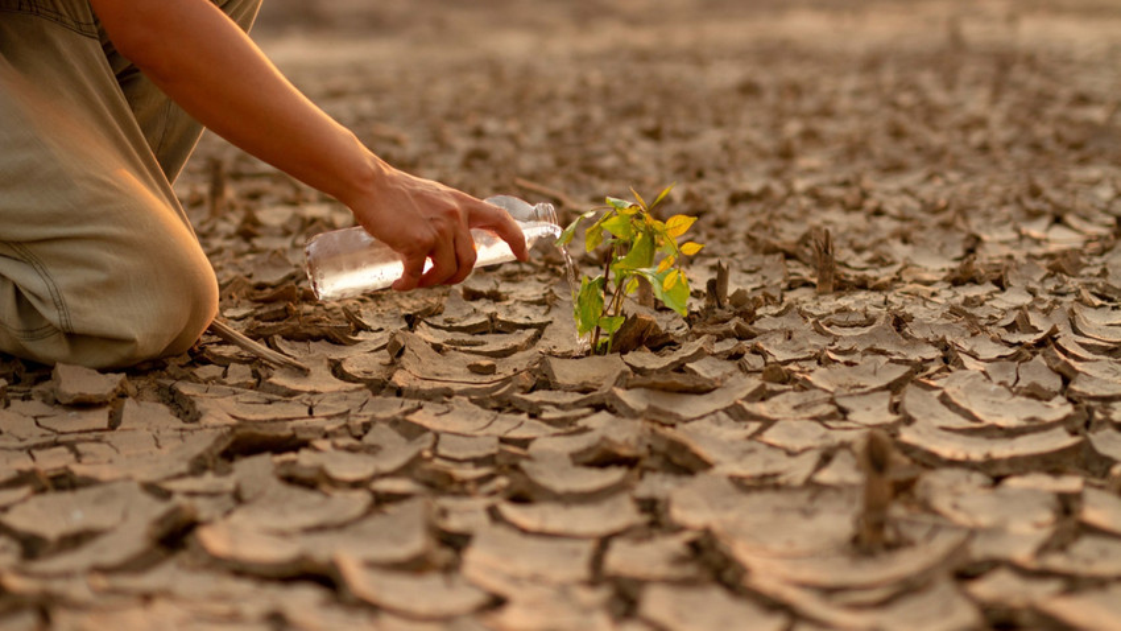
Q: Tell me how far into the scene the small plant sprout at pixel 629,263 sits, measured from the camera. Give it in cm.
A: 123.9
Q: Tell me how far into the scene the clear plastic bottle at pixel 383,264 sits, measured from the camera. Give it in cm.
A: 138.7
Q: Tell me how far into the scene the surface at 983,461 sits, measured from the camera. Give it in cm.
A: 108.0
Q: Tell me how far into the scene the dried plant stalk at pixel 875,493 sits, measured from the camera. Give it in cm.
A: 97.4
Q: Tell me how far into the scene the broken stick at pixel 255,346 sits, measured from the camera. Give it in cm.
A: 128.2
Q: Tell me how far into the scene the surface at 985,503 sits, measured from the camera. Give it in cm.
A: 102.6
